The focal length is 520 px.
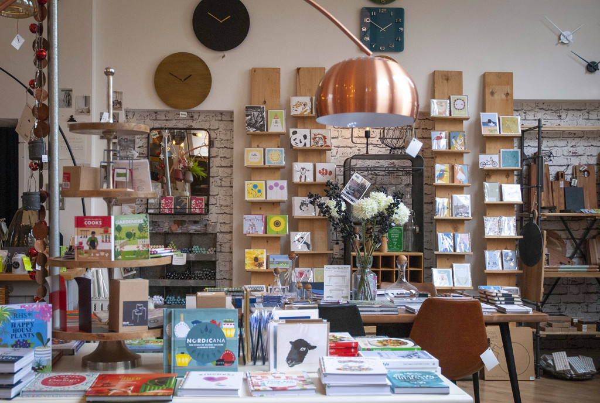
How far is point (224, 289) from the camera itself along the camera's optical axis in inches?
118

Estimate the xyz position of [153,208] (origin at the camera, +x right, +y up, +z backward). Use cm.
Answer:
(-160, -8, -566)

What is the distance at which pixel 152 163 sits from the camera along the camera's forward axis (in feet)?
18.7

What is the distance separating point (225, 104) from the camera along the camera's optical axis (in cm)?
556

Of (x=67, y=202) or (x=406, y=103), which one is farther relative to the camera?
(x=67, y=202)

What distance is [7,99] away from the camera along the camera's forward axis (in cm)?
534

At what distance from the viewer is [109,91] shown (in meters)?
2.23

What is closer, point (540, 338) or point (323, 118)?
point (323, 118)

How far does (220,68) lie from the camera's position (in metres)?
5.54

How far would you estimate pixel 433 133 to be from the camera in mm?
5434

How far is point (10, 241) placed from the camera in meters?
4.36

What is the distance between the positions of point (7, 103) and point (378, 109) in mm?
4769

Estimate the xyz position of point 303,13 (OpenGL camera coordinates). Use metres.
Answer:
(0.03, 2.02, -5.58)

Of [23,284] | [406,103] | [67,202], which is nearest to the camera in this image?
[406,103]

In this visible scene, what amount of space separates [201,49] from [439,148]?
9.00 ft

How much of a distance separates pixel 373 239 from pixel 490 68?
10.1ft

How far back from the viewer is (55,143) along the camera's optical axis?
232 centimetres

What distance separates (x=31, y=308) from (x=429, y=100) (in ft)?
14.9

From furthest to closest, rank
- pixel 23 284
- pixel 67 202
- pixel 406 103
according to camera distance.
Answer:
pixel 67 202 > pixel 23 284 > pixel 406 103

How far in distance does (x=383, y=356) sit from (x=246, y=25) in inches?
170

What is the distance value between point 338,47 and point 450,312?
3.43 metres

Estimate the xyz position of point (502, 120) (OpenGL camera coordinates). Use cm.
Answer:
(214, 85, -546)

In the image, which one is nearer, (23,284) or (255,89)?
(23,284)
